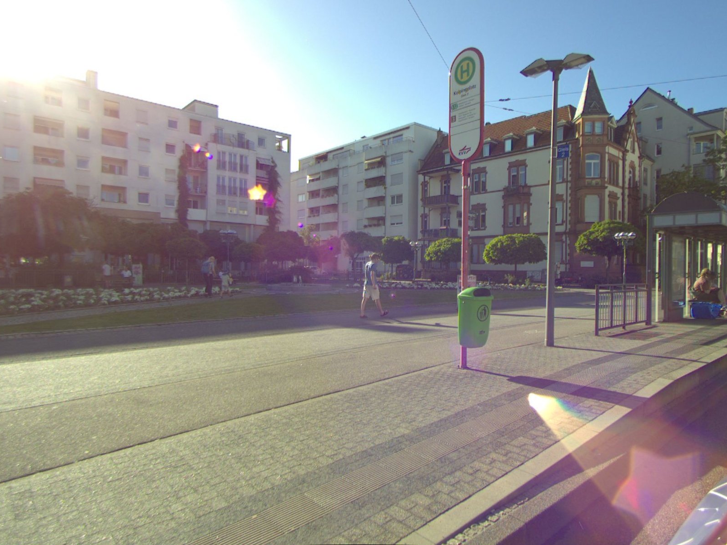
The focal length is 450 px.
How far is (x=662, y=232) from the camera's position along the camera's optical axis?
11053mm

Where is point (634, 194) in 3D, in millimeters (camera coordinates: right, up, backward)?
(28455, 7892, -47303)

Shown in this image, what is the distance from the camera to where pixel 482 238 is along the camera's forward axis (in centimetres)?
5159

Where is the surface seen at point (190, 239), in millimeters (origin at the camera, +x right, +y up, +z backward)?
(-12475, 2301, -32452)

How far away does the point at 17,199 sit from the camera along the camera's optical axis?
2404cm

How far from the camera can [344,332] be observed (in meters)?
9.97

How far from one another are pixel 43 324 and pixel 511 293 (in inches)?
800

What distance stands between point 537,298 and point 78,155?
1763 inches

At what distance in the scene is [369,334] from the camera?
9502mm

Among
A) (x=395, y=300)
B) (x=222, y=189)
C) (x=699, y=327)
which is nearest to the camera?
(x=699, y=327)

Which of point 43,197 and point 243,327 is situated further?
point 43,197

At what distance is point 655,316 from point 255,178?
50889mm

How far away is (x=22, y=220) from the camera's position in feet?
78.1

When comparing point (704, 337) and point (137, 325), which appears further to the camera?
point (137, 325)

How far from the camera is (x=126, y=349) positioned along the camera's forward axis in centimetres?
815

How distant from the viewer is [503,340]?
7879 mm

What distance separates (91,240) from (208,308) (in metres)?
21.3

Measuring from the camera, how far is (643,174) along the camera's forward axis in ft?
162

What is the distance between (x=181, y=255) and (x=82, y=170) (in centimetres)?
2115

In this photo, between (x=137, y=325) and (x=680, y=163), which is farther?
(x=680, y=163)

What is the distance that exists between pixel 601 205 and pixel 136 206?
46920 mm

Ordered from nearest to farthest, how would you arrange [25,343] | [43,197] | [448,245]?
1. [25,343]
2. [43,197]
3. [448,245]

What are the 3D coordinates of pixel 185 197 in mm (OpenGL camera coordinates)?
(-20091, 8131, -50787)
